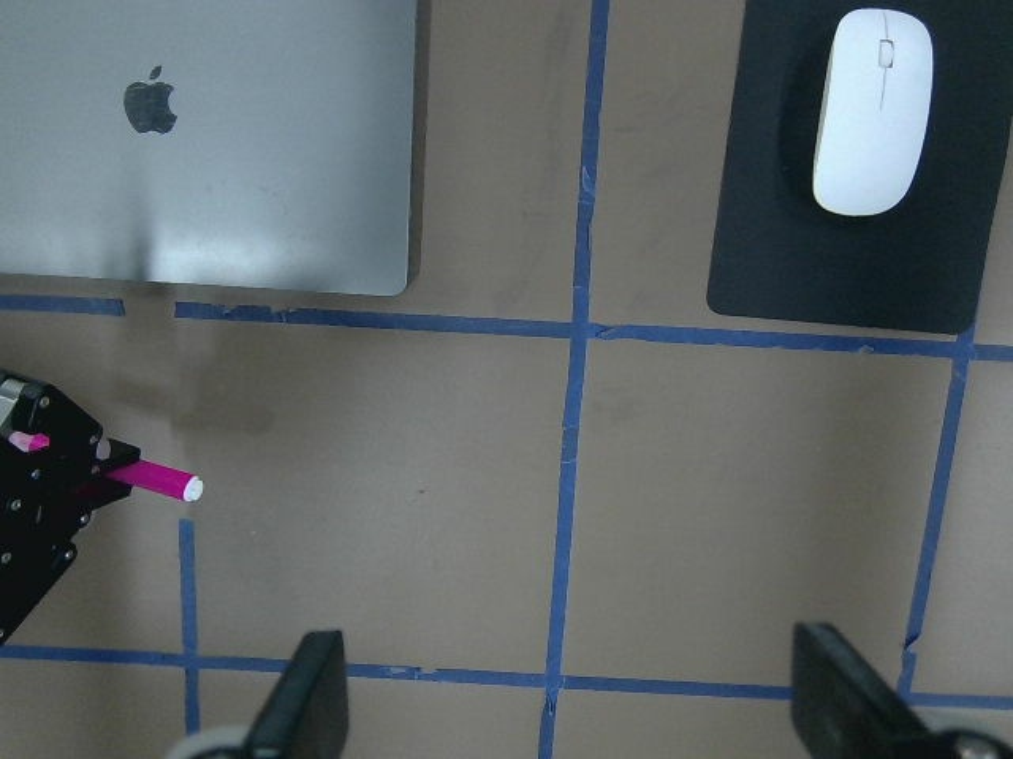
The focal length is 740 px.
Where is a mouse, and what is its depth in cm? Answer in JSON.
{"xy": [877, 87], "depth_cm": 40.4}
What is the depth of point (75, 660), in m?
0.50
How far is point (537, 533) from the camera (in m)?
0.48
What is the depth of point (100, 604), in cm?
49.2
